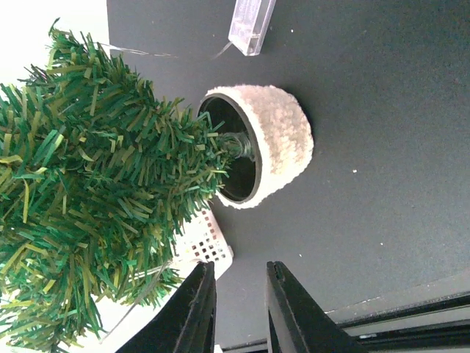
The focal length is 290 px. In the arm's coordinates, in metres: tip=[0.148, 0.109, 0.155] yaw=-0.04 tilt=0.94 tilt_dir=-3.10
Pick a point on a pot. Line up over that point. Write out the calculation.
Pot: at (266, 113)
Where the gripper would land: (442, 158)
Error right in the picture: about -0.105 m
Error up in the picture: about 0.011 m
Picture right, in the arm's axes = (cos(yaw), sin(yaw)) = (cos(-0.04), sin(-0.04)) = (0.999, -0.040)
Picture up, in the arm's axes = (-sin(yaw), cos(yaw)) = (0.040, 0.999)
Move = error right * picture right + error up * picture up = -0.105 * (0.999, -0.040) + 0.011 * (0.040, 0.999) = (-0.104, 0.015) m
Goal = tip + move = (0.148, 0.109) + (-0.104, 0.015) = (0.044, 0.124) m
Distance to move = sqrt((-0.104)^2 + 0.015^2) = 0.105 m
Lined up to begin with (within 0.02 m)? 0.105 >= 0.02, so no
